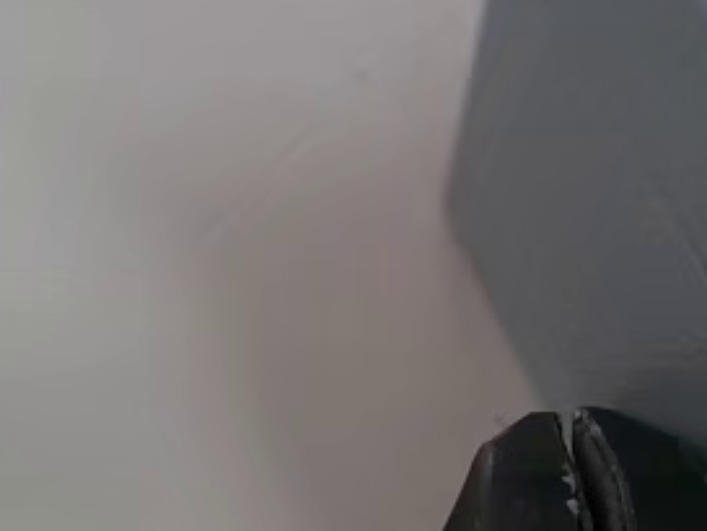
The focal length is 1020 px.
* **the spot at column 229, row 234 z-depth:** 0.123 m
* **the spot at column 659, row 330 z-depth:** 0.077 m
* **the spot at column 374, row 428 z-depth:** 0.111 m
